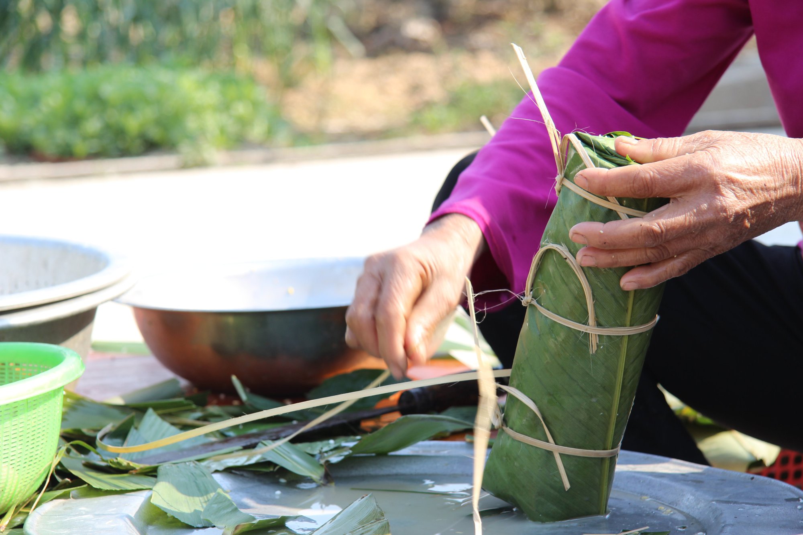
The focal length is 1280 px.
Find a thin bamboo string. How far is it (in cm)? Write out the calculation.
Pixel: (293, 408)
Endpoints: (103, 446), (508, 369)
Apparent span = √((508 - 103)² + (446 - 369)²) = 412 px
Real span ≈ 28.2 cm
Depth = focal length · real span / apparent span = 1280 · 28.2 / 412 = 87.6 cm
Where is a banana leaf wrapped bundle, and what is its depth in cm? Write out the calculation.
Pixel: (573, 358)
Endpoints: (551, 519), (602, 137)
Apparent span = √((602 - 551)² + (519 - 137)²) = 385 px
Real span ≈ 25.5 cm
Depth = focal length · real span / apparent span = 1280 · 25.5 / 385 = 84.8 cm
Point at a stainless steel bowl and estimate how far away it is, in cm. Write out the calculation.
Pixel: (252, 323)
Endpoints: (136, 320), (380, 361)
Apparent span = √((380 - 136)² + (361 - 320)²) = 247 px
Real span ≈ 22.8 cm
Depth = focal length · real span / apparent span = 1280 · 22.8 / 247 = 118.2 cm
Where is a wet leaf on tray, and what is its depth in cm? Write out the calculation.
Pixel: (408, 432)
Endpoints: (351, 448), (473, 422)
Apparent span = √((473 - 351)² + (448 - 422)²) = 125 px
Real span ≈ 9.7 cm
Depth = focal length · real span / apparent span = 1280 · 9.7 / 125 = 99.3 cm
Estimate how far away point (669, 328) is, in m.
1.064
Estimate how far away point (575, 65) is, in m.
1.045
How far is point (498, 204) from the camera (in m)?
0.958
